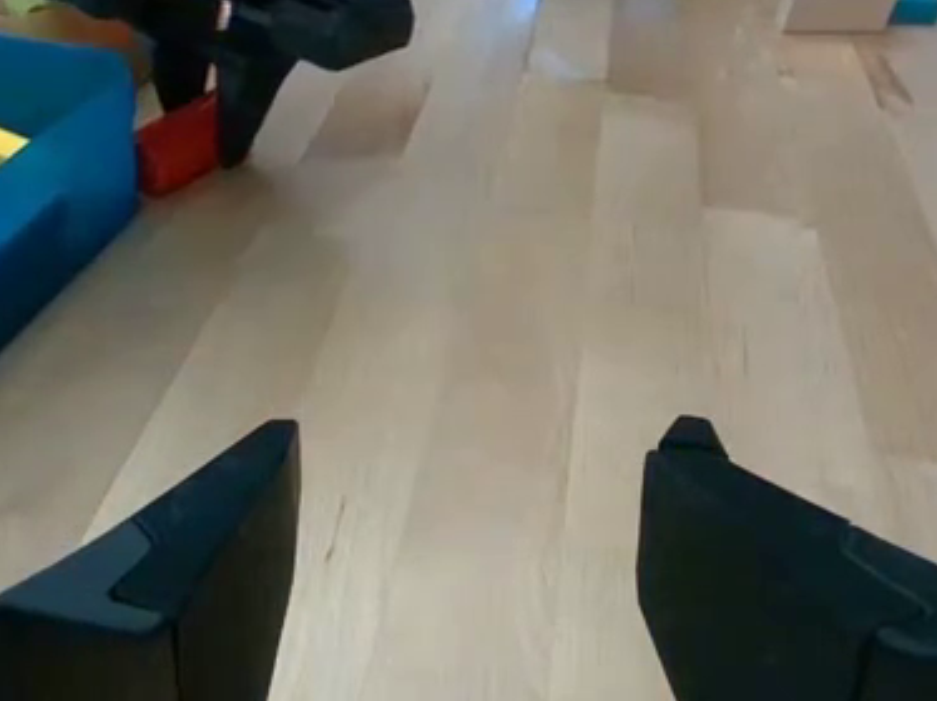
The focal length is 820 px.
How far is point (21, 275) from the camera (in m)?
0.30
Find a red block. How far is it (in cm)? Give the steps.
Position in the image: (179, 139)
Edges: (163, 116), (194, 179)
Apparent span = sqrt((194 - 163)**2 + (179 - 116)**2) = 70 px
True span ~ 3.2 cm
Depth = focal length * true span / apparent span = 820 * 3.2 / 70 = 37.5 cm
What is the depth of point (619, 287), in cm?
32.1
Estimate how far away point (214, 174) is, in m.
0.39
